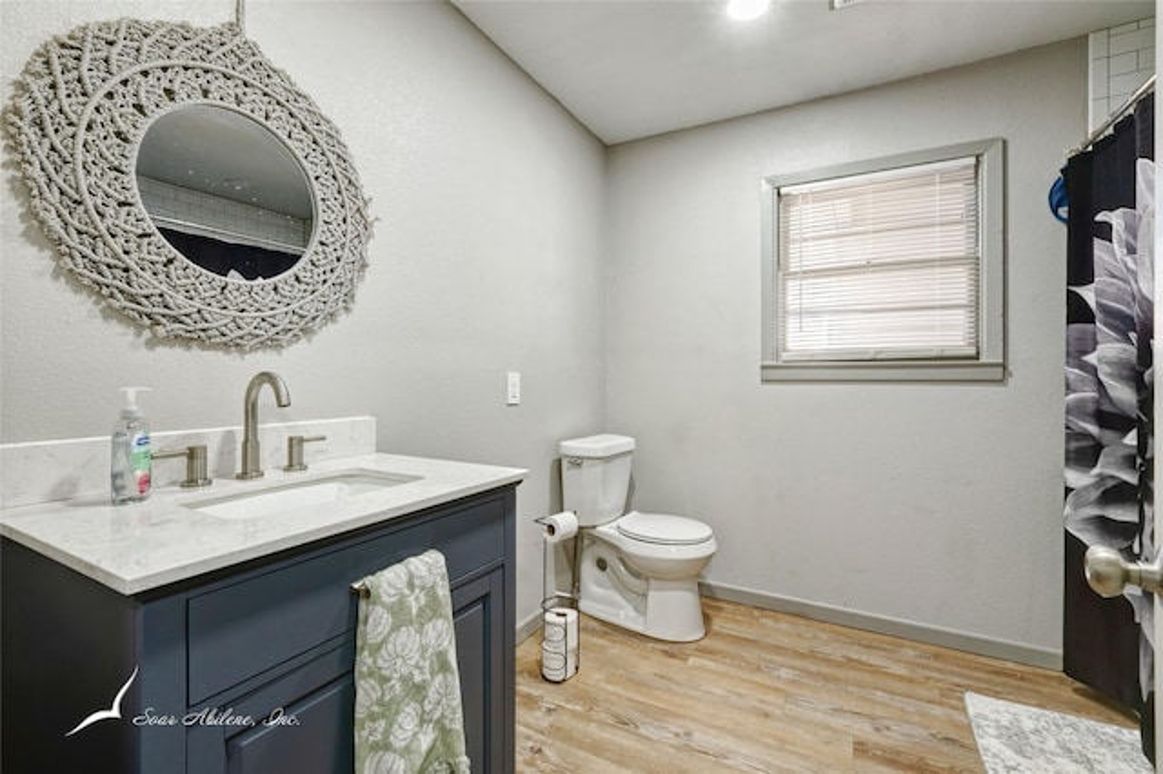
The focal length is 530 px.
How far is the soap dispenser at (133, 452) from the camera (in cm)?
95.1
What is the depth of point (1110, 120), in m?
1.559
